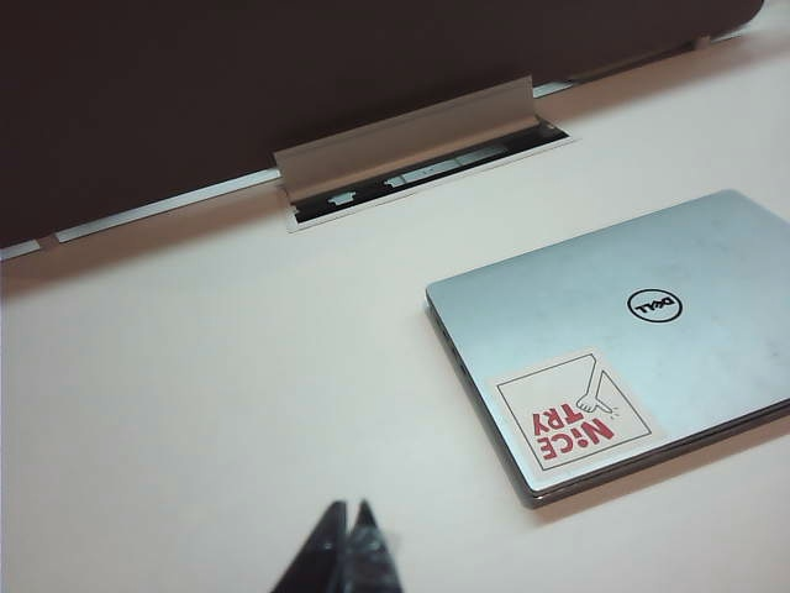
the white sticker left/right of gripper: Right
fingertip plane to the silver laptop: 29 centimeters
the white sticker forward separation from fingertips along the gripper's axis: 24 centimeters
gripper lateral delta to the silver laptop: 17 centimeters right
